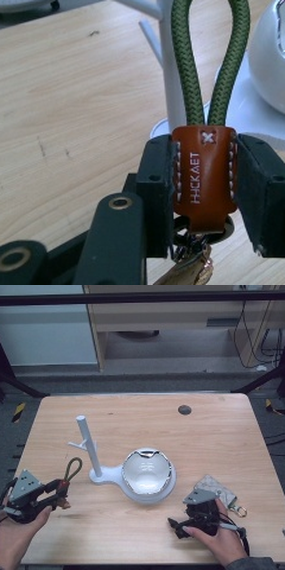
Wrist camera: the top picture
Judging by depth only, is the point at (70,262) nearer to the viewer than the keychain at (206,175)? (Y/N)
Y.
For the point at (102,219) and the point at (217,160), which is farther from the camera?
The point at (217,160).
Tell me whether the point at (113,53) is closer to the camera than the point at (265,18). (Y/N)
N.
Going by depth from the camera, is the point at (65,22) the nearer one relative to the point at (188,218)? (Y/N)
N.
